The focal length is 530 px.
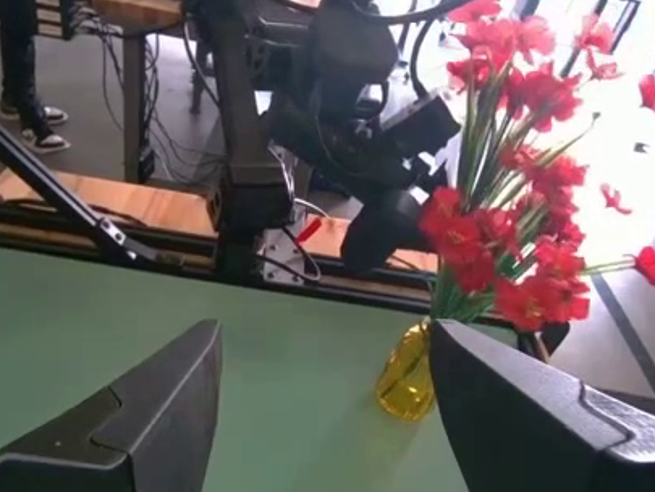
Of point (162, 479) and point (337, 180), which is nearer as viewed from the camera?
point (162, 479)

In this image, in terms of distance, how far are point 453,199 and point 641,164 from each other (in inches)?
146.58

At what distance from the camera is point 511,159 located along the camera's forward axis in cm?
35.6

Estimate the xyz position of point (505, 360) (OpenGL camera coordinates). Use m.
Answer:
(0.029, -0.018, -0.087)

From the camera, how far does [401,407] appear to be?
543 mm

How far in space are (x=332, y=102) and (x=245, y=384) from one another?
302 mm

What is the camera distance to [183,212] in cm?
72.8

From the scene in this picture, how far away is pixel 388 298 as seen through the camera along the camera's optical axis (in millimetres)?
667

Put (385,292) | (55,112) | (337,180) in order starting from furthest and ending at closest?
(55,112)
(385,292)
(337,180)

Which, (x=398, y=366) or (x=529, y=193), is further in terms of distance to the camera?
(x=398, y=366)

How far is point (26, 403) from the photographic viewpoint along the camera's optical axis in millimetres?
469

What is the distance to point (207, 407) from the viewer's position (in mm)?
89

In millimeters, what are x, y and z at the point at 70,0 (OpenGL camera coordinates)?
(-780, 744, -1545)

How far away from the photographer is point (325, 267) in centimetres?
68.8

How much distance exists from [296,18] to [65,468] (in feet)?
1.551

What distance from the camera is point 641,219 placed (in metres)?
2.939

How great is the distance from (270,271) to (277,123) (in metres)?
0.257

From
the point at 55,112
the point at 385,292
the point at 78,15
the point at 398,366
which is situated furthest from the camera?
the point at 55,112

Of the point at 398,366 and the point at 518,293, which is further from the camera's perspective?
the point at 398,366

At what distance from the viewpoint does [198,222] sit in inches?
28.26

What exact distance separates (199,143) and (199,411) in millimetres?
2432

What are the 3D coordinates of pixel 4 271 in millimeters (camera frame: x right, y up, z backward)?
(-379, -29, -586)

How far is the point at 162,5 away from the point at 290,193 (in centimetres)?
115.7
